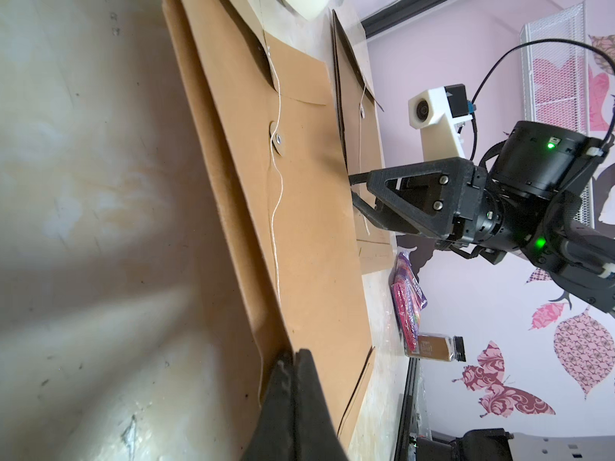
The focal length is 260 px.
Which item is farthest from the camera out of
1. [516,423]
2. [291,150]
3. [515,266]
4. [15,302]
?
[516,423]

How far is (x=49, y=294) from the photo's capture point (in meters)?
0.067

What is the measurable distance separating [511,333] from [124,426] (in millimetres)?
764

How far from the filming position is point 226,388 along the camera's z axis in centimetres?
12.1

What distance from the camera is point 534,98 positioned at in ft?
1.757

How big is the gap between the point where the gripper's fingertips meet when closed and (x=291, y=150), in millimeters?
138

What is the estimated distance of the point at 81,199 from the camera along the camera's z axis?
2.93 inches

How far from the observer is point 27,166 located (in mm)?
64

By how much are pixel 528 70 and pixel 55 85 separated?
0.729m

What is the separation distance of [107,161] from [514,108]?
2.349 ft

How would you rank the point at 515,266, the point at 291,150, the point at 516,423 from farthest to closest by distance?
the point at 516,423
the point at 515,266
the point at 291,150

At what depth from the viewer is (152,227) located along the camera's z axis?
9.4 cm

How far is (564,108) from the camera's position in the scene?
521mm

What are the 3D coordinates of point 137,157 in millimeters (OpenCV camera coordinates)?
(-63, -25, 90)

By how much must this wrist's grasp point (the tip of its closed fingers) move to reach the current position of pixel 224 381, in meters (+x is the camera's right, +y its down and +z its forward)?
(-0.032, 0.018, 0.023)

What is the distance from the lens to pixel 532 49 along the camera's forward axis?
51.9cm

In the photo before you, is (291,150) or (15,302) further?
(291,150)

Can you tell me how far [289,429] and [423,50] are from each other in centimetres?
74.4

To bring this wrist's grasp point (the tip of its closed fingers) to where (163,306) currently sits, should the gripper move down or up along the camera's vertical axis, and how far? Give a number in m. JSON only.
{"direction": "up", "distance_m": 0.020}

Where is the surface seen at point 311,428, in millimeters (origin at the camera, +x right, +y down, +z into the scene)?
(1, 43, 62)

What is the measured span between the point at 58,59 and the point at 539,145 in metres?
0.342

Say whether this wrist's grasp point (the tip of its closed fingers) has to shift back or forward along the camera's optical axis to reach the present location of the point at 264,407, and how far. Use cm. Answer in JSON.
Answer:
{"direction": "back", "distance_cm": 2.6}

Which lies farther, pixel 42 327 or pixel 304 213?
pixel 304 213

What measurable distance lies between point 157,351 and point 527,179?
32.0cm

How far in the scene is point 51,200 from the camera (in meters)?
0.068

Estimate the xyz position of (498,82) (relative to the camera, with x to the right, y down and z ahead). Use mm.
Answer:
(398, -291, 559)

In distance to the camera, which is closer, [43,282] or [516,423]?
[43,282]
